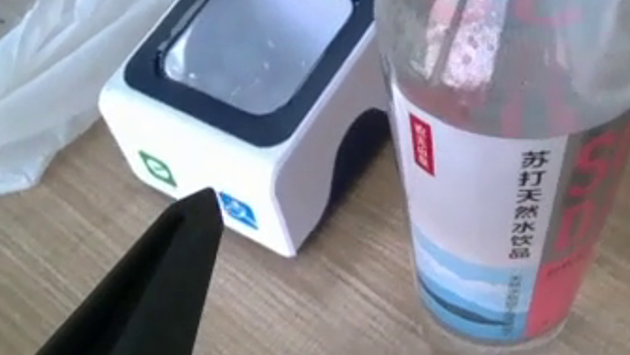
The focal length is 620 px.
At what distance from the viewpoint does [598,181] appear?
11.8 centimetres

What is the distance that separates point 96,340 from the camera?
91 mm

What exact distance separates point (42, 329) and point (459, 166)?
227 millimetres

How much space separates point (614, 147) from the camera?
11.0cm

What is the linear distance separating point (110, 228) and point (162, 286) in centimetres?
21.3

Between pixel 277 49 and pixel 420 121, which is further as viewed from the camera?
pixel 277 49

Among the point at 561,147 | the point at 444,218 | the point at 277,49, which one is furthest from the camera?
the point at 277,49

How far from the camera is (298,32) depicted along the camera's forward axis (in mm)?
254

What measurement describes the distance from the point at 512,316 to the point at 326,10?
14.8 cm

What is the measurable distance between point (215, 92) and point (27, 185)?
129 millimetres

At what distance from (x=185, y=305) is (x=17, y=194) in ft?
0.82

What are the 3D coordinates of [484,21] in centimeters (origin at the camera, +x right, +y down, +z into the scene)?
(2.7, -2.5, 9.8)

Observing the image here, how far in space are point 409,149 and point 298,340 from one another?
14.2 cm

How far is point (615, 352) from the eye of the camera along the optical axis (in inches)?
8.38

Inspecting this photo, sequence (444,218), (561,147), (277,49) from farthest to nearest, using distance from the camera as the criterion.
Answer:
(277,49), (444,218), (561,147)

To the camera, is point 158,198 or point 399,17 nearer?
point 399,17

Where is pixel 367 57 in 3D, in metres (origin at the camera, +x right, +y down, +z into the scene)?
(0.022, -0.047, 0.248)

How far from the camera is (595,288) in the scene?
22.8 centimetres

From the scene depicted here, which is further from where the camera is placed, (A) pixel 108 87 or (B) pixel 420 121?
(A) pixel 108 87

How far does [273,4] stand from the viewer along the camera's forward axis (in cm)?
26.5

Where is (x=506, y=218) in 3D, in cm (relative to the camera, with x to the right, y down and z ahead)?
(4.1, 0.9, 12.5)

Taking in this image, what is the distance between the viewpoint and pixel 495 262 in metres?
0.14

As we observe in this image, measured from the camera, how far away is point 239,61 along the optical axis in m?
0.26
